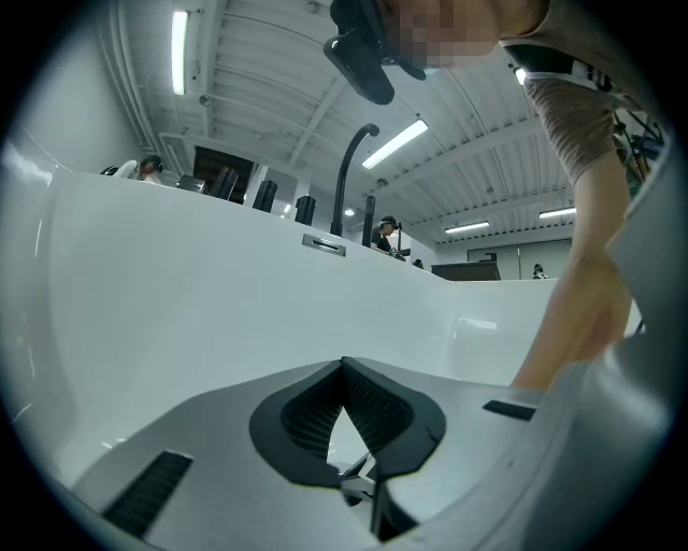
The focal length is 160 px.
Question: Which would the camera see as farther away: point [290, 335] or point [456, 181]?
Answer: point [456, 181]

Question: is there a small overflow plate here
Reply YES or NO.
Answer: YES

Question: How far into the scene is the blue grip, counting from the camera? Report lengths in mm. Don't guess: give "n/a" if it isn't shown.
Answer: n/a

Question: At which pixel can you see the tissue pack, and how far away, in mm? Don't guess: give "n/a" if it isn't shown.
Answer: n/a

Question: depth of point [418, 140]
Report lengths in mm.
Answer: 1957

